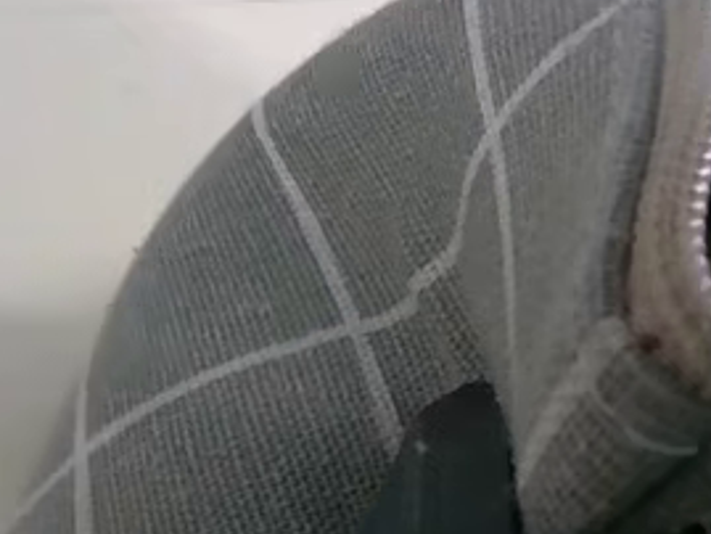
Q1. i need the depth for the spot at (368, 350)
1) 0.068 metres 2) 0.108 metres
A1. 2)

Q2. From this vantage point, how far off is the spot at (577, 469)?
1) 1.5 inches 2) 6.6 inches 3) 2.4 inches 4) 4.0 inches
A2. 3)

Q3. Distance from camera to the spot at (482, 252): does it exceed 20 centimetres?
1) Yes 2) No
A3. 2)

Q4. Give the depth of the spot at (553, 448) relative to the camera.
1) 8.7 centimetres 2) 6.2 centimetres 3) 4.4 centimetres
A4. 2)

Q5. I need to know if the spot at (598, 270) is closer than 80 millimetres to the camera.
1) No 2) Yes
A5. 2)

